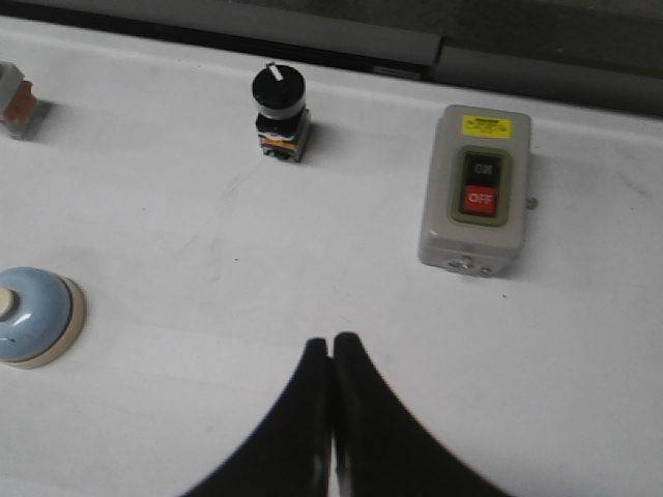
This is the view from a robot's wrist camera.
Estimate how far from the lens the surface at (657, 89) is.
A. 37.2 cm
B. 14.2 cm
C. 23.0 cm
A.
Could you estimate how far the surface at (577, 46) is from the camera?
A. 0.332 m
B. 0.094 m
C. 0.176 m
A.
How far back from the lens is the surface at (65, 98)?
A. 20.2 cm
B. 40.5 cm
B.
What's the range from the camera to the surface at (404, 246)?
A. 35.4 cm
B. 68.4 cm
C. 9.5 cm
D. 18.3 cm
A.
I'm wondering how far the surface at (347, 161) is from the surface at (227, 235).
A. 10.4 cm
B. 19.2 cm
A.
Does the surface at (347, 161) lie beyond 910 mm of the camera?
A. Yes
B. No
B.
